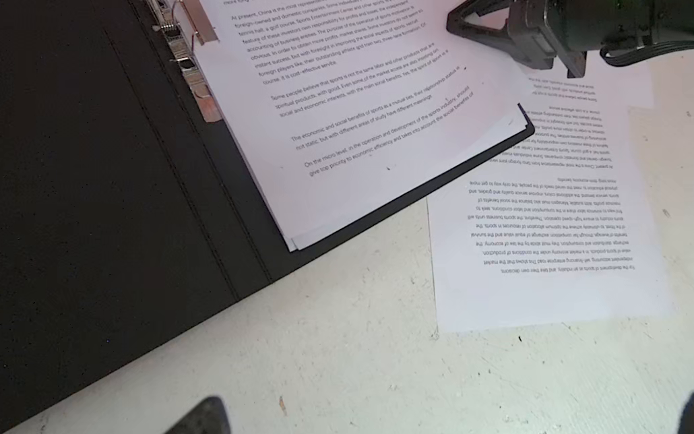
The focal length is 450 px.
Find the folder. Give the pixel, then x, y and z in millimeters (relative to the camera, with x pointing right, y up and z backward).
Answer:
[8,122], at (-177, 51, -289)

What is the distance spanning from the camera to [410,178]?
12.70 inches

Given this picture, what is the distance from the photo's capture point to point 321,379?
0.916 feet

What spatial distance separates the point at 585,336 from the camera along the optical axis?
311mm

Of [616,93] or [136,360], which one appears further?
[616,93]

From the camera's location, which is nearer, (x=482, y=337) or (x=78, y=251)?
(x=78, y=251)

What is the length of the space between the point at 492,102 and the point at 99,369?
0.30 m

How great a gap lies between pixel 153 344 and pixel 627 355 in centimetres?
30.9

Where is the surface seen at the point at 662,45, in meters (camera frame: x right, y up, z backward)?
(0.198, 0.100, -0.241)

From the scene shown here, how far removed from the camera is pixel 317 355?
283 millimetres

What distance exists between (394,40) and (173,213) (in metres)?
0.20

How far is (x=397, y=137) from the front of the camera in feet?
1.08

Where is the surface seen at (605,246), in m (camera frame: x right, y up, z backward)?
(0.209, -0.024, -0.334)

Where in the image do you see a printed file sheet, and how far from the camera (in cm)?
[331, 51], 34.1 cm

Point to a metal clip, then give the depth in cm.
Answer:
[176,2], 31.8 cm

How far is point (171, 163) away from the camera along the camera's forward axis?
0.977ft

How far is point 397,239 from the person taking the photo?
309 mm

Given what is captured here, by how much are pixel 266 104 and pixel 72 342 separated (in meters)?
0.16

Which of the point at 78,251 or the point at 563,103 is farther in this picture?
the point at 563,103

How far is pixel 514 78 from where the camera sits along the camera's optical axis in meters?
0.36
